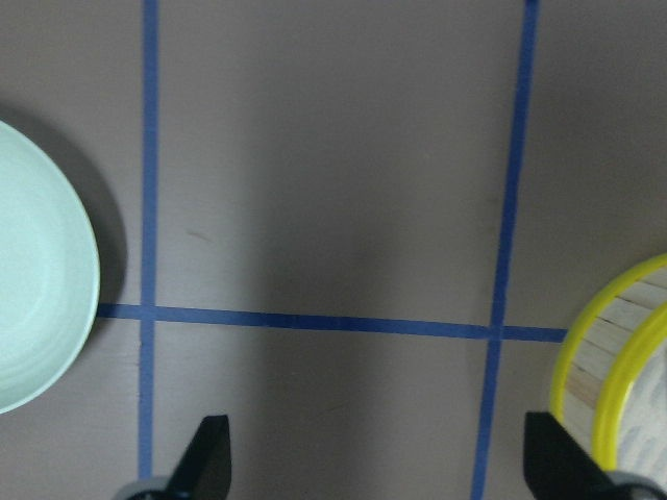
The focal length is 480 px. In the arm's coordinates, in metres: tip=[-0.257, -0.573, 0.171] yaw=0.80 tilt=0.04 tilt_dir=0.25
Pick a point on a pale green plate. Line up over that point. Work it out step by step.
Pale green plate: at (49, 263)
Where the gripper would land: (346, 302)
Offset right in the picture ~ -0.197 m
Offset up in the picture ~ 0.032 m
Picture right, in the arm's axes = (cos(yaw), sin(yaw)) = (cos(0.80), sin(0.80)) = (0.697, 0.717)
Picture up, in the arm's axes = (-sin(yaw), cos(yaw)) = (-0.717, 0.697)
Move = offset right * picture right + offset up * picture up = -0.197 * (0.697, 0.717) + 0.032 * (-0.717, 0.697) = (-0.160, -0.119) m
Goal = tip + move = (-0.257, -0.573) + (-0.160, -0.119) = (-0.417, -0.692) m
Distance to move = sqrt((-0.160)**2 + (-0.119)**2) = 0.199 m
Lined up already (within 0.02 m)? 0.199 >= 0.02, so no
